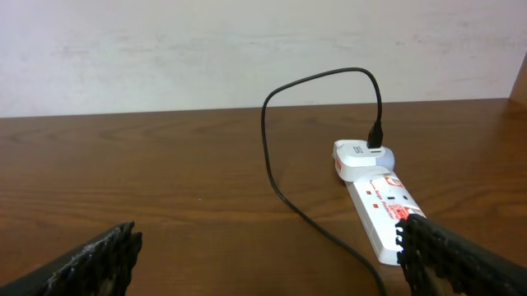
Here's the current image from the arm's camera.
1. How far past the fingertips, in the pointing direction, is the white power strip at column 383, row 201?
17.4 cm
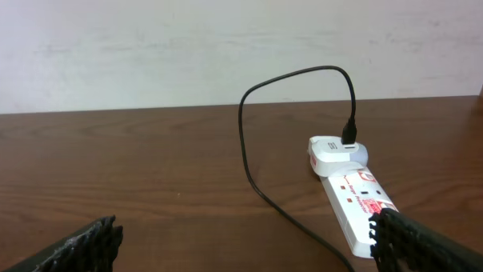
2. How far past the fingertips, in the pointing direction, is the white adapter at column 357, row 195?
17.4 cm
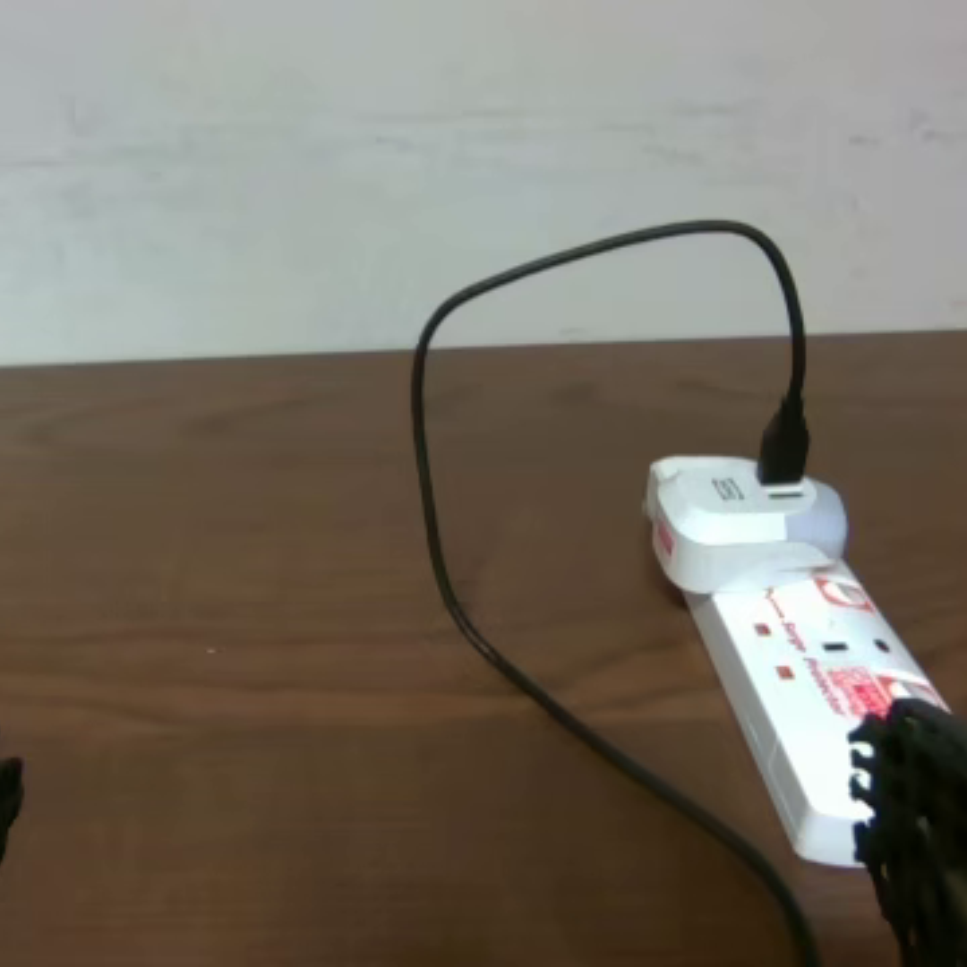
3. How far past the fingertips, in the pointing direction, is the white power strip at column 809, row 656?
17.5 cm
